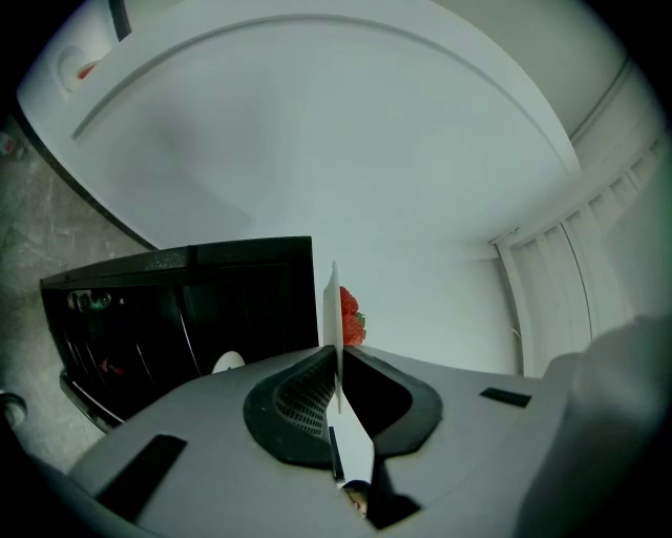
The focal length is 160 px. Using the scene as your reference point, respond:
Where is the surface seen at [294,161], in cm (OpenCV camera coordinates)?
(-13.7, -33.5, 43.5)

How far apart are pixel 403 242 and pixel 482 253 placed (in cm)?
82.9

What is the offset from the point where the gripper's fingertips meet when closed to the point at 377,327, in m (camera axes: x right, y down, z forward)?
(0.214, 0.285, 0.748)

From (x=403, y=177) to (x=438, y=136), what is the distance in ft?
0.629

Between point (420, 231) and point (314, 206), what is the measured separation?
643 millimetres

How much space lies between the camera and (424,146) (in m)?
0.409

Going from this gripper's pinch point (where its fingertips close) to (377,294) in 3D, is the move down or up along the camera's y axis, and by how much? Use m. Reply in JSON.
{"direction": "down", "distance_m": 0.104}

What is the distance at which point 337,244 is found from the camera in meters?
0.881

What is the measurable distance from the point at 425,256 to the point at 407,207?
0.466 meters

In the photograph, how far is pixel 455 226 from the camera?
0.863 m

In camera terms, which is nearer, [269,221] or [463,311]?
[269,221]

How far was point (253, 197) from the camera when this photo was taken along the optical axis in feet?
1.719

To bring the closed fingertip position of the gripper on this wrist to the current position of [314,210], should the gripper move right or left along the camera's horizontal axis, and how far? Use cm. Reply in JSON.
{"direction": "left", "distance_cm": 10.9}

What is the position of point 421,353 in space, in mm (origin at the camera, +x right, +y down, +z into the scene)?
(505, 522, 834)

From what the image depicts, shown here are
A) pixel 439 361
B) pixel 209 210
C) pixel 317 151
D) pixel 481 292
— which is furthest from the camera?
pixel 481 292

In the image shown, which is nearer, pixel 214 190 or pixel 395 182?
pixel 214 190

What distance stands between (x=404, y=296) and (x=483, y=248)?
94.6 cm

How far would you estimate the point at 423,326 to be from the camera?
886 mm

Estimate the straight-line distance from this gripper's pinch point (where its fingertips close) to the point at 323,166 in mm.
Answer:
532

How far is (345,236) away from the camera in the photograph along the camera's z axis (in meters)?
0.849

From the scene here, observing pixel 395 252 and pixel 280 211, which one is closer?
pixel 280 211

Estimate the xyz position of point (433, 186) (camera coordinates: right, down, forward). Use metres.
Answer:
(0.401, -0.345, 0.572)

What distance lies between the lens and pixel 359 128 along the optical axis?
1.188ft

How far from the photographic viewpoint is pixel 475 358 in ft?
2.748

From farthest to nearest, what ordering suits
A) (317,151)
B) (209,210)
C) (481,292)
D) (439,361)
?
(481,292), (439,361), (209,210), (317,151)

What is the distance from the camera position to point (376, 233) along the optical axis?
85.9cm

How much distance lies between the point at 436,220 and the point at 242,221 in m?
0.983
